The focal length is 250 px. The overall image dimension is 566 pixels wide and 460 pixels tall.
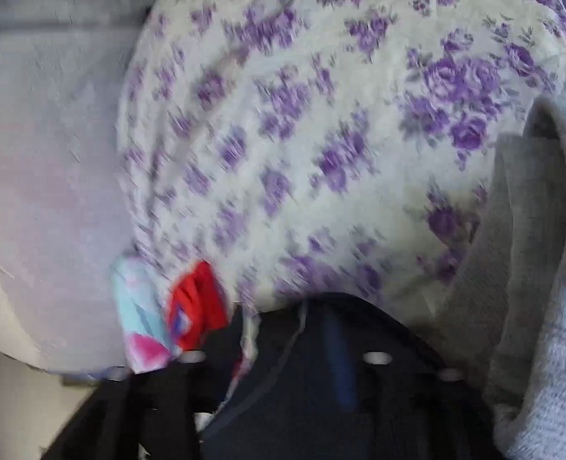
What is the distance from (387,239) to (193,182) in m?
0.307

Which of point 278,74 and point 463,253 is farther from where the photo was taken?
point 278,74

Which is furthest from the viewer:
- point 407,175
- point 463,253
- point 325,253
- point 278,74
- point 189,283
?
point 189,283

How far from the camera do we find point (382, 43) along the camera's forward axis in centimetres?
13.5

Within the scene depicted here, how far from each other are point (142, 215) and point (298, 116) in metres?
0.393

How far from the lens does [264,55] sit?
8.41 inches

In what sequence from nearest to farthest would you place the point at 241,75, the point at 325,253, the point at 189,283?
1. the point at 325,253
2. the point at 241,75
3. the point at 189,283

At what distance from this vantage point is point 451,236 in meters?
0.103

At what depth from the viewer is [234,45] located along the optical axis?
0.712 feet

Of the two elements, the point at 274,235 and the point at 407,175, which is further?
the point at 274,235

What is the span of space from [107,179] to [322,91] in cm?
47.7

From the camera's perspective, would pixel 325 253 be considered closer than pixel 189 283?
Yes

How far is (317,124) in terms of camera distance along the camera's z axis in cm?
18.5

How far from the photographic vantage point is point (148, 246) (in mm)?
517

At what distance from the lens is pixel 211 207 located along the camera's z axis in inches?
13.18

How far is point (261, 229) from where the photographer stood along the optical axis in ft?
0.775

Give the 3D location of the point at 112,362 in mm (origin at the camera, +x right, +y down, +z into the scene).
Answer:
(-934, 699, 1007)

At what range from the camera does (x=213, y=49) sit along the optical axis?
0.736ft

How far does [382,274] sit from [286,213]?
0.098 meters

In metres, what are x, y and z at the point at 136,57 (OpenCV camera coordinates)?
(-0.228, -0.276, 0.280)

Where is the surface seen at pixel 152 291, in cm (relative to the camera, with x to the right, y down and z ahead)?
(-35.4, 16.2, 60.9)

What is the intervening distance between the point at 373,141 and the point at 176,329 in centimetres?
35.5

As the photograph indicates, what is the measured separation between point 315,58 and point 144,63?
271mm
